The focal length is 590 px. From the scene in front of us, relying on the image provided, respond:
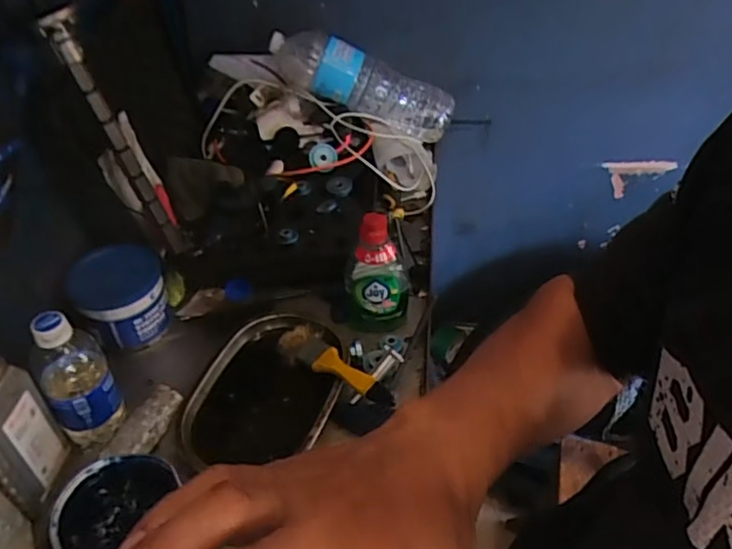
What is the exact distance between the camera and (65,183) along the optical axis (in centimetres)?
65.6

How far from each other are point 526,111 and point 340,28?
0.365 m

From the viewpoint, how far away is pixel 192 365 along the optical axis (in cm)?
74.8

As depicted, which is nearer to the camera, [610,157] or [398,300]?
[398,300]

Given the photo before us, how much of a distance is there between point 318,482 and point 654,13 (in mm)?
913

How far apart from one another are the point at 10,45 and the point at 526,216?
0.907m

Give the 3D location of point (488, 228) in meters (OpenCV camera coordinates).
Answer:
(0.246, -0.093, 1.190)

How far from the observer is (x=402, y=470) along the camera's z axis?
0.258 metres

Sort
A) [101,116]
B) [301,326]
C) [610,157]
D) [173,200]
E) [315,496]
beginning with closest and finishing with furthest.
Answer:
1. [315,496]
2. [101,116]
3. [301,326]
4. [173,200]
5. [610,157]

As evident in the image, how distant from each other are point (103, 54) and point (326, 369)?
52.7cm

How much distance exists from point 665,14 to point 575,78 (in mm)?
151

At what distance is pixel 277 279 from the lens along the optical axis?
30.90 inches

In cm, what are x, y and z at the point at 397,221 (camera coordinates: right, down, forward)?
(4.7, -7.9, 88.0)

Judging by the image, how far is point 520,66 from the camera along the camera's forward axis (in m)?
1.023

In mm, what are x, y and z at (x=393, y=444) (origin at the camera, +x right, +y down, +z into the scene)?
(13, 79, 276)

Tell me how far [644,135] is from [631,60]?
0.532 ft

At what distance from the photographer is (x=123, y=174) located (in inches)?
26.96

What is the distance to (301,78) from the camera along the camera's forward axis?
991mm

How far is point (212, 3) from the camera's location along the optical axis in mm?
961

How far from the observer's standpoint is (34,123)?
59.3cm

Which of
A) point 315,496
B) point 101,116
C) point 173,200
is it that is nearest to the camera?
point 315,496

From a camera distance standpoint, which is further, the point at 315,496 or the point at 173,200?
the point at 173,200
